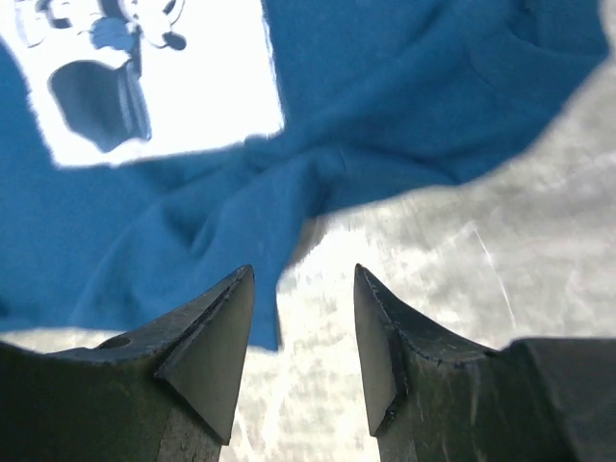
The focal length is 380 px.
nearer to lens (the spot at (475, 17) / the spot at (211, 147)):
the spot at (475, 17)
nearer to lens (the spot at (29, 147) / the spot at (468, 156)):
the spot at (468, 156)
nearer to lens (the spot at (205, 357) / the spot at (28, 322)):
the spot at (205, 357)
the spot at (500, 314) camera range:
216 millimetres
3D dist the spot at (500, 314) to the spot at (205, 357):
185 millimetres
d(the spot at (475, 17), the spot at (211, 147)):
158 millimetres
